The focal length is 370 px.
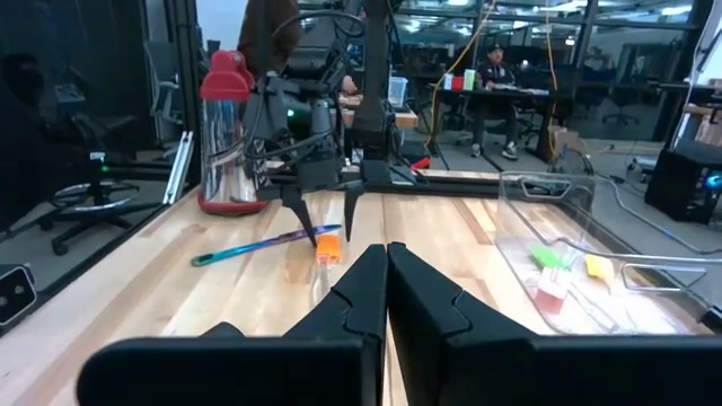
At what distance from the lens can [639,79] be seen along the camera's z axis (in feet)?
12.915

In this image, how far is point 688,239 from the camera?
259.9 centimetres

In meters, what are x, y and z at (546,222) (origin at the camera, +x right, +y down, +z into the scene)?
(0.333, 0.037, 0.650)

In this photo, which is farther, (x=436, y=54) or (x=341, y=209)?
(x=436, y=54)

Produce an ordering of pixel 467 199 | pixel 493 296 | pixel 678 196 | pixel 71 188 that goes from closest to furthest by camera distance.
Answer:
pixel 493 296 < pixel 467 199 < pixel 71 188 < pixel 678 196

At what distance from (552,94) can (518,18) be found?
2.889ft

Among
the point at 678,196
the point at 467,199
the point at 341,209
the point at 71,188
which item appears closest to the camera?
the point at 341,209

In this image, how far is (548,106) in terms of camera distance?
13.310ft

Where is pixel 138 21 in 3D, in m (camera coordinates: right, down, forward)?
(-1.965, -1.604, 3.249)

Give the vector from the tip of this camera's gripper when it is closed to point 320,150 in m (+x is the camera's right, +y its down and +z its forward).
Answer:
(-0.055, -0.079, 0.326)

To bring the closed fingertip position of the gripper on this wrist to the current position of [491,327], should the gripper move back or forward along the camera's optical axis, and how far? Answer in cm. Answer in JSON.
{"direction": "back", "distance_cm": 4.8}

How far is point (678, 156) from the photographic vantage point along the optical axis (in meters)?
2.936

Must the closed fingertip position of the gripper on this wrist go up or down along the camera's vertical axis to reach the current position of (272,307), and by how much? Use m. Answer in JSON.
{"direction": "down", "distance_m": 0.097}

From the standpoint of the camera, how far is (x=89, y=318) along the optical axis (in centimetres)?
37.0

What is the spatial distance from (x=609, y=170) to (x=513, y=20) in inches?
72.62

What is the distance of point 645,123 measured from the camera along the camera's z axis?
411.0cm

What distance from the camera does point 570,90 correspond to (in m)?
3.996

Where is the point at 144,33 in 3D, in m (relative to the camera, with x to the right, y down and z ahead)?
(-1.964, -1.550, 3.352)

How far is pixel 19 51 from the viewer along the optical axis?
2.063m

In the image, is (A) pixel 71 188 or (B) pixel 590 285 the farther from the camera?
(A) pixel 71 188

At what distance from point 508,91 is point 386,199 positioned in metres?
3.756

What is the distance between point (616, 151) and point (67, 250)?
5.205 metres

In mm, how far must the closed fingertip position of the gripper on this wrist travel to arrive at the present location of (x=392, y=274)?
20

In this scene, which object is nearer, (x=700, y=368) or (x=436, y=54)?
(x=700, y=368)

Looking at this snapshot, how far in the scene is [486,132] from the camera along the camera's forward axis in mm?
4210

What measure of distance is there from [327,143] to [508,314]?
0.928 ft

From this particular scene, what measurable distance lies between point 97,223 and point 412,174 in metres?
2.343
